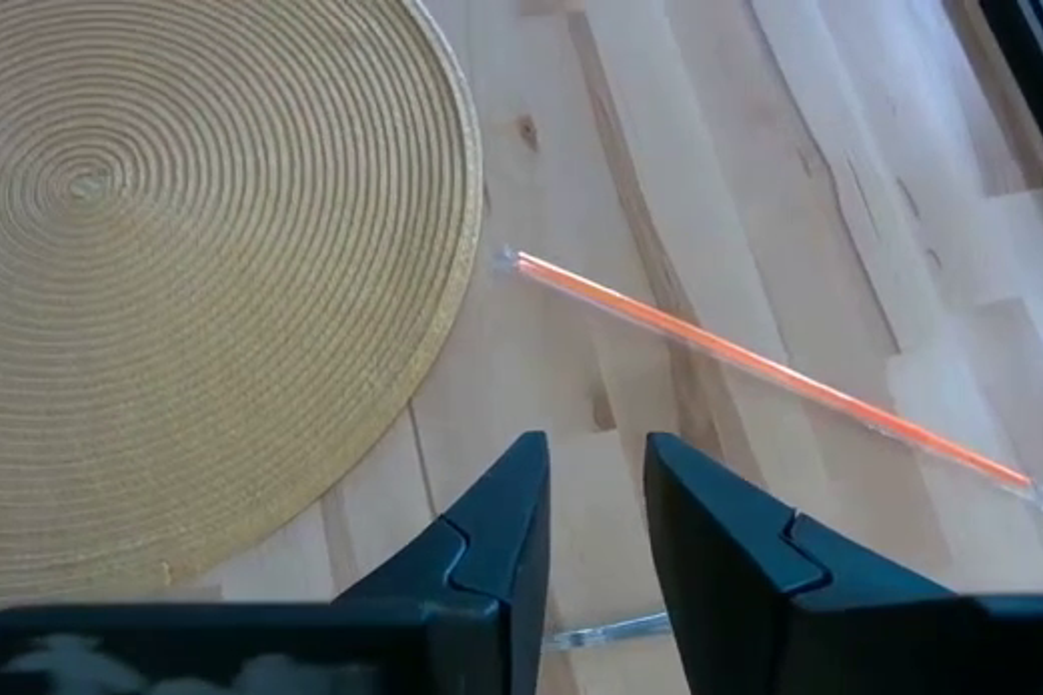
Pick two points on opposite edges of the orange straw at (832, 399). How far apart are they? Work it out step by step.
Actual span ≈ 26.8 cm
Edge pixels: (507, 255), (1038, 490)
Span in the image = √((1038 − 507)² + (490 − 255)²) = 581 px
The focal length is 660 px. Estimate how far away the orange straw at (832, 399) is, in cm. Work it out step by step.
Depth = focal length × actual span ÷ span in the image = 660 × 26.8 ÷ 581 = 30.4 cm
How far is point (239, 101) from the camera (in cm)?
31.5
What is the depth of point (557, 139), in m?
0.326
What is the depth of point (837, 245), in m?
0.323
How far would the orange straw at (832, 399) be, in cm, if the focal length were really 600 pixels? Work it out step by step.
Depth = focal length × actual span ÷ span in the image = 600 × 26.8 ÷ 581 = 27.7 cm
